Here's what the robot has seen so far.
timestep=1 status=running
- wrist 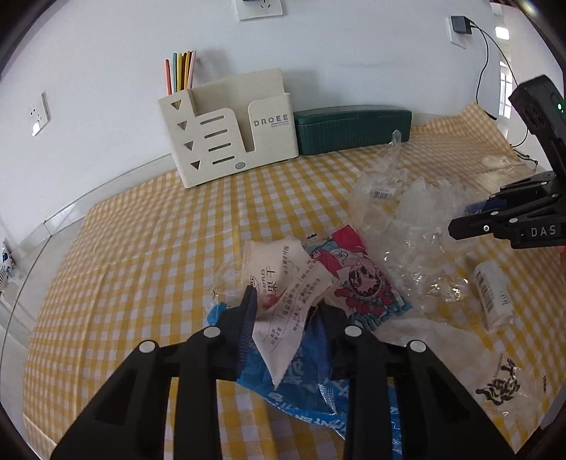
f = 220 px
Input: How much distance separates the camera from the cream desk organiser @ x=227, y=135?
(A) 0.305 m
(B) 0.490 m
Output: A
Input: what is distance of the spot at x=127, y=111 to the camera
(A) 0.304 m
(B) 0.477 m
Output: A
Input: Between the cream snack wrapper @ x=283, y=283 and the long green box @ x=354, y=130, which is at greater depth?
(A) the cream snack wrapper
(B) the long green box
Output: B
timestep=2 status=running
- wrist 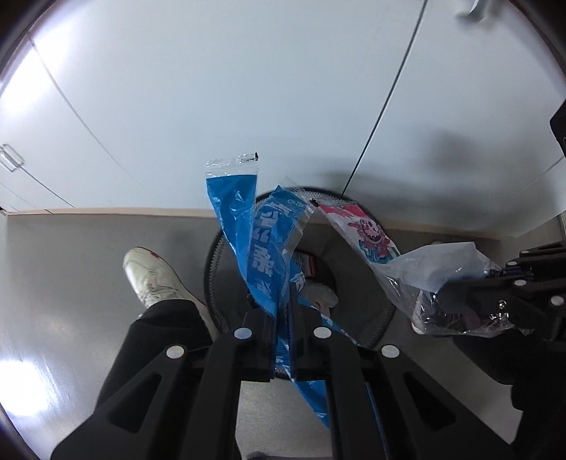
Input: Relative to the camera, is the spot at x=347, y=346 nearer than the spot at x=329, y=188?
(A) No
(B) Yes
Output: B
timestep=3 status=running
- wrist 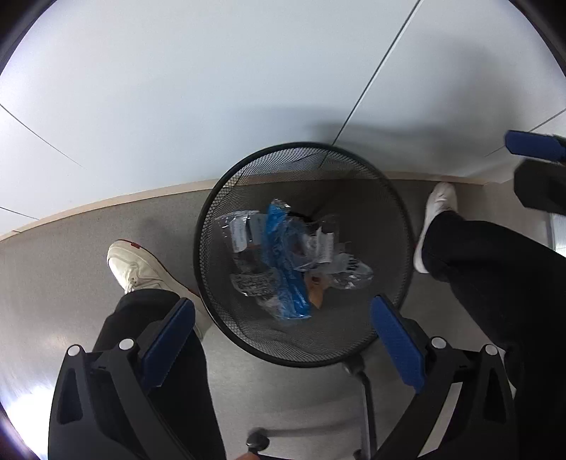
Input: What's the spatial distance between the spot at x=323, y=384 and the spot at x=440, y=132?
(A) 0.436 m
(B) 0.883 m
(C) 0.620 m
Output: C
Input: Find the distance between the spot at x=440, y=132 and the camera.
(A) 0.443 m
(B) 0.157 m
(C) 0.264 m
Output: C
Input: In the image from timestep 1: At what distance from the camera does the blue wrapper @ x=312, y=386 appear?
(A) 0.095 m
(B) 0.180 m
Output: A
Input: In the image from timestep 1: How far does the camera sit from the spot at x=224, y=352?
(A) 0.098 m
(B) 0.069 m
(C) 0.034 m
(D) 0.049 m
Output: B
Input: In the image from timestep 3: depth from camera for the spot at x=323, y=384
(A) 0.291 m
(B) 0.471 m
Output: B
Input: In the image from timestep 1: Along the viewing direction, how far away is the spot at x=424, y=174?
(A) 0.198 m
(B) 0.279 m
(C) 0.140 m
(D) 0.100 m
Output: B
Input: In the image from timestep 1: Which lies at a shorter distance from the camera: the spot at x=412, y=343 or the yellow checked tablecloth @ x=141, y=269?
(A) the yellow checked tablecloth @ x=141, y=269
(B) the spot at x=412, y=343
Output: B
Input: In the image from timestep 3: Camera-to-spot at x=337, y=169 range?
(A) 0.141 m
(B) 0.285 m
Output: B
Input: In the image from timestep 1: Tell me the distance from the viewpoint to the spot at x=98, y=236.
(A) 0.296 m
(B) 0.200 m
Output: A
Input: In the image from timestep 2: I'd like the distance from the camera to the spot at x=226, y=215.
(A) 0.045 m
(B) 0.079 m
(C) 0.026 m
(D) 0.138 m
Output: D
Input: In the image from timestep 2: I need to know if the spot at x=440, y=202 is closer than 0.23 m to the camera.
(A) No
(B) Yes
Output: A
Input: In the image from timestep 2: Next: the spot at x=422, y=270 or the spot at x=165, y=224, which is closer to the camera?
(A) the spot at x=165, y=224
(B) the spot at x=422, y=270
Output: B
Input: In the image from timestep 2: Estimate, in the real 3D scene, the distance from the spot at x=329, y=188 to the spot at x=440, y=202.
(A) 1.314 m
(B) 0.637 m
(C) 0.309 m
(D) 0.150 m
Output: C
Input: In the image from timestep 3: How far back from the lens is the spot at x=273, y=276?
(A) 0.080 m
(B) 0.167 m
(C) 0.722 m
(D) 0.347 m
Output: D
